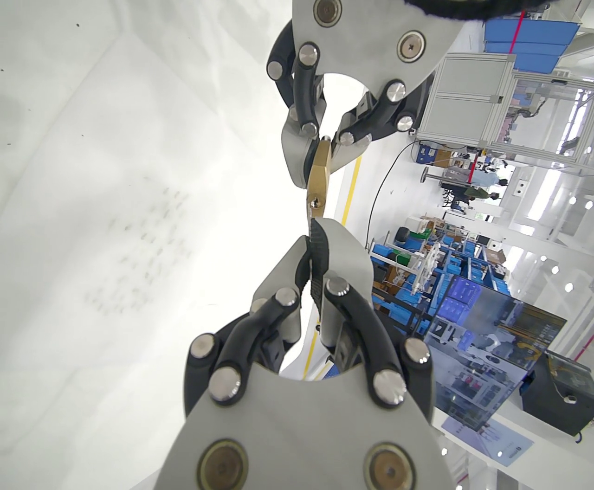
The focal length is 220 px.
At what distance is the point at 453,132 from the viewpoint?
2538 millimetres

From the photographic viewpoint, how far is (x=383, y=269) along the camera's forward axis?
7.546 feet

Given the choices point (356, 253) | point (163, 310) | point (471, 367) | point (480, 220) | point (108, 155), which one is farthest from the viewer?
point (480, 220)

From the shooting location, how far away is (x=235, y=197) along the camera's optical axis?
0.935 ft

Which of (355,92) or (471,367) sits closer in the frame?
(355,92)

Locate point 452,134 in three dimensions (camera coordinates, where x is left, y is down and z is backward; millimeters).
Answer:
(-1833, -1200, -2546)

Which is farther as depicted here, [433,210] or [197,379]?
[433,210]

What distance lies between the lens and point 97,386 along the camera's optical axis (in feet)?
0.750

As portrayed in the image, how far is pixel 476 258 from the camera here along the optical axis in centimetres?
485.4

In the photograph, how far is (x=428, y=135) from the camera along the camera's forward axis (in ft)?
8.883

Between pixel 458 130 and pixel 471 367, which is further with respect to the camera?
pixel 458 130

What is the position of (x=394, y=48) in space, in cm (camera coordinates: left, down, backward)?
(-4.1, -8.0, -8.9)

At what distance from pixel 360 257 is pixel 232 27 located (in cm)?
26.4

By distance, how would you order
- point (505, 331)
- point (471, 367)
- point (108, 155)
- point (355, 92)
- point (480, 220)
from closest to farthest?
point (108, 155), point (355, 92), point (505, 331), point (471, 367), point (480, 220)

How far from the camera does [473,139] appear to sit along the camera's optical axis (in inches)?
95.37

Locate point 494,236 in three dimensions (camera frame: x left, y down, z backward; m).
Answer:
(-4.991, 0.049, -5.384)

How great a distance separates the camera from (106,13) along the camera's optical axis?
0.138m

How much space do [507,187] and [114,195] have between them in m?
7.372

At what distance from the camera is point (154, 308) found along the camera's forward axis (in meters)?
0.252

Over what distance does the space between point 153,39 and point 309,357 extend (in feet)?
10.303

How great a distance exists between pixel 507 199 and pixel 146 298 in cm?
734.9

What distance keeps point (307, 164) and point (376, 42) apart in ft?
0.209

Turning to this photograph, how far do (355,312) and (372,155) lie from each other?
2.382 m
